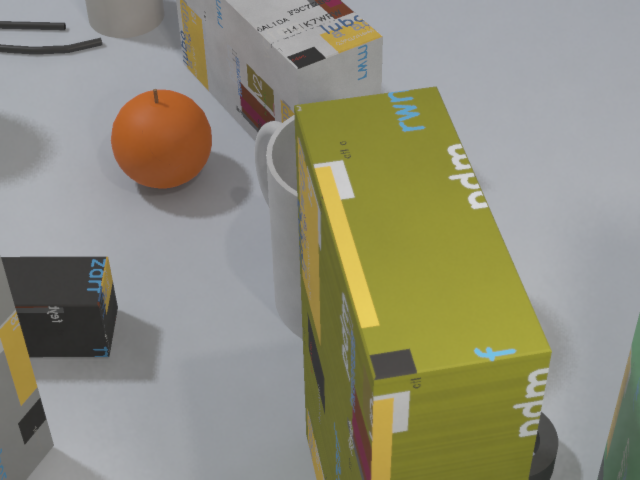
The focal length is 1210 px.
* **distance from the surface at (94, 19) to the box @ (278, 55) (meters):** 0.24
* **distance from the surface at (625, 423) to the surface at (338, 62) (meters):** 0.31
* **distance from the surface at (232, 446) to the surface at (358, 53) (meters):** 0.26
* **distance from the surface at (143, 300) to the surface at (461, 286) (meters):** 0.35
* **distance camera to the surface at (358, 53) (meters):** 0.76
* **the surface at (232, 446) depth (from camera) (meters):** 0.66
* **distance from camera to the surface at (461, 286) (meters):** 0.43
